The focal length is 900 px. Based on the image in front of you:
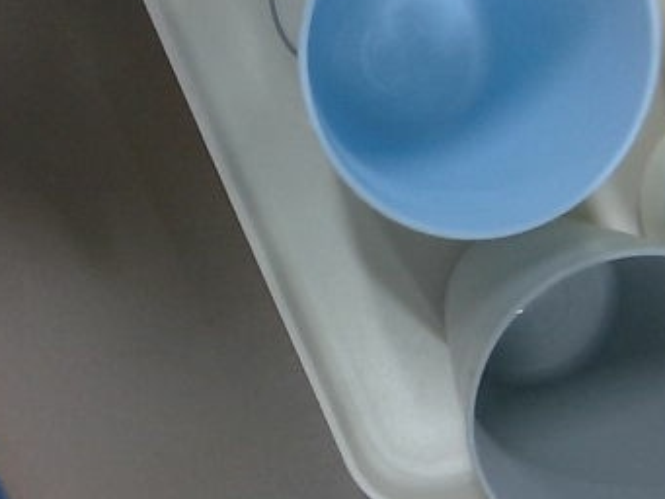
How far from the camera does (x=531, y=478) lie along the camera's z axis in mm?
226

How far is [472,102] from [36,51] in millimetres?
120

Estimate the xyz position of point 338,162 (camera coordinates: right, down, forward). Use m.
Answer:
(0.001, -0.018, 0.184)

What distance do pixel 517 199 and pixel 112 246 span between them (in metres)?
0.12

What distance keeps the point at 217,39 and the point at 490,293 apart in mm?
103

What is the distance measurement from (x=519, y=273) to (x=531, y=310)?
5.9 centimetres

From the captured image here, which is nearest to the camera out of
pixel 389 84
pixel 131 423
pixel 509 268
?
pixel 509 268

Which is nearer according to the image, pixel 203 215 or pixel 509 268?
pixel 509 268

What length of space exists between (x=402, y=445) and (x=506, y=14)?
0.449 feet

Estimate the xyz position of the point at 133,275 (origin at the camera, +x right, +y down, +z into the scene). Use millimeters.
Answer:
(-58, 8, 265)

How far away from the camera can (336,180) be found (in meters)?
0.27

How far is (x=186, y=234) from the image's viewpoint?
10.40 inches

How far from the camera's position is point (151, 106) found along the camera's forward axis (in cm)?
25.4

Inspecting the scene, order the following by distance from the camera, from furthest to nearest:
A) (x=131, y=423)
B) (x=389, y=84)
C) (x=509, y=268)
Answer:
(x=131, y=423) > (x=389, y=84) > (x=509, y=268)

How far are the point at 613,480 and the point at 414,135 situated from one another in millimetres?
103

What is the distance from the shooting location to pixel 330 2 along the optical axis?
0.772 ft

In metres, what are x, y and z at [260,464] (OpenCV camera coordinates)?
(-0.022, 0.067, 0.283)

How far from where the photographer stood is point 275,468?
28.4cm

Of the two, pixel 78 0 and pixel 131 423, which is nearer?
pixel 78 0

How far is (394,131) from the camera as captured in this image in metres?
0.24

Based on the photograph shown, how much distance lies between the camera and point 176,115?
256 mm

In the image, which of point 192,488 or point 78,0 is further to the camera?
point 192,488

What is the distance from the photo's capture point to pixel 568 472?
0.761 feet
